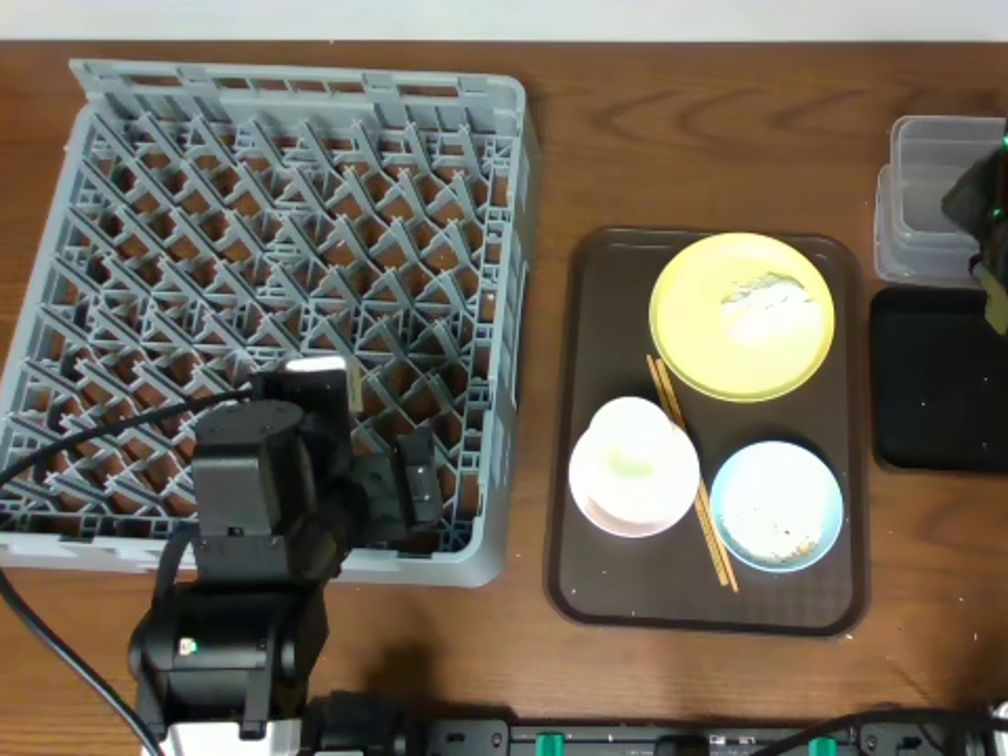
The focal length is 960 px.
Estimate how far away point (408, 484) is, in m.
0.656
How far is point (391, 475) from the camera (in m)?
0.631
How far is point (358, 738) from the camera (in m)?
0.679
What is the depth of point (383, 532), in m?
0.648
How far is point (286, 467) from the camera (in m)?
0.525
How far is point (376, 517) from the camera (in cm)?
64.4
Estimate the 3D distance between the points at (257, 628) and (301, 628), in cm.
2.4
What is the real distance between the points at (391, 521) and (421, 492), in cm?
2.8
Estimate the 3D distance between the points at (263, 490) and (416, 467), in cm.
16.0
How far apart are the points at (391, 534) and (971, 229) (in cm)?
48.9
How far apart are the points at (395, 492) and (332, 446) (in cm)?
5.7
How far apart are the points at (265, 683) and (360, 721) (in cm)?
24.6
